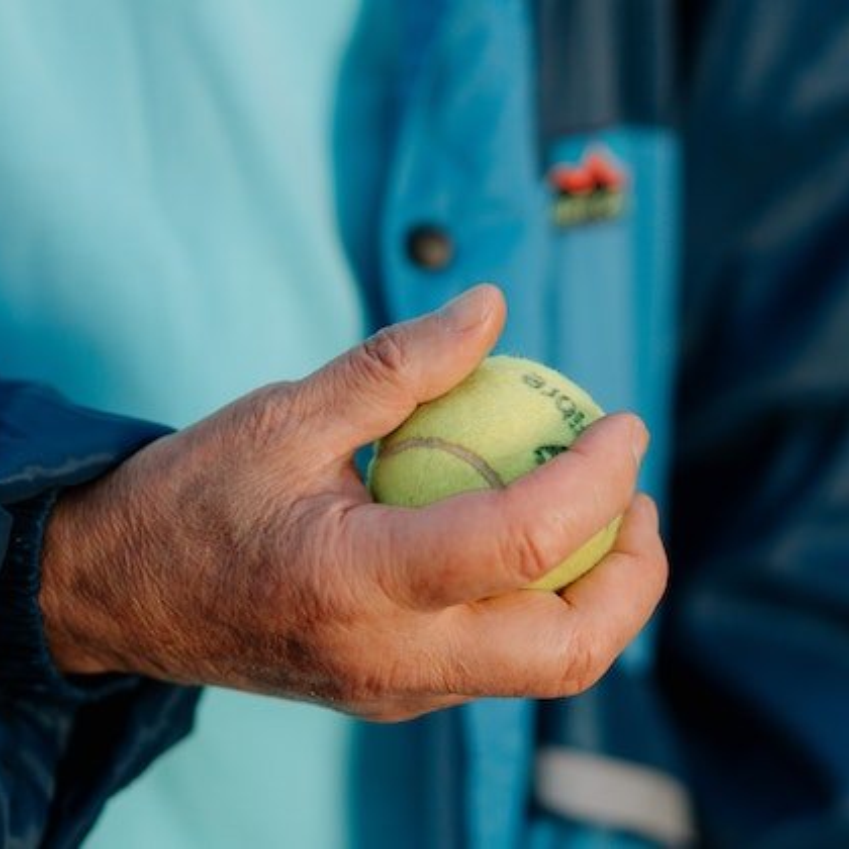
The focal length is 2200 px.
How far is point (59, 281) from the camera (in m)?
0.751
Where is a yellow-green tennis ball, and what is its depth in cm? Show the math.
Position in the image: (490, 445)
Edge pixels: (379, 443), (601, 417)
Size in pixels = sqrt((601 - 379)**2 + (443 - 417)**2) = 224 px
Actual size ~ 6.2 cm
Distance from the camera = focal length * actual size / size in pixels = 2200 * 6.2 / 224 = 60.9 cm
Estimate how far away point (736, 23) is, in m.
0.821
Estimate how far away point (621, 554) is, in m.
0.604
